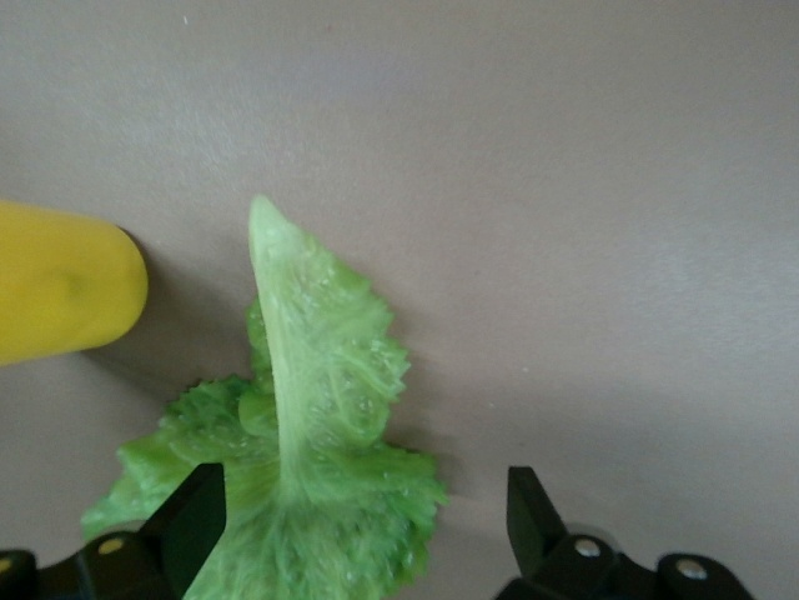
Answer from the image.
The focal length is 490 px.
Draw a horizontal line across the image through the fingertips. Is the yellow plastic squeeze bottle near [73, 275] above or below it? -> above
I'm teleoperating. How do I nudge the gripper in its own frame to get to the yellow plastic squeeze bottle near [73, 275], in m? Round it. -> left by 0.08 / up by 0.07 / back by 0.02
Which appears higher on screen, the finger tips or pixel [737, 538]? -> the finger tips
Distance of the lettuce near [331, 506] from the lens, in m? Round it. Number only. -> 0.16
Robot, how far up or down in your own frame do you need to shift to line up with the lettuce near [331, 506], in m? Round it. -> down by 0.01
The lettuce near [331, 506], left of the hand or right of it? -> left
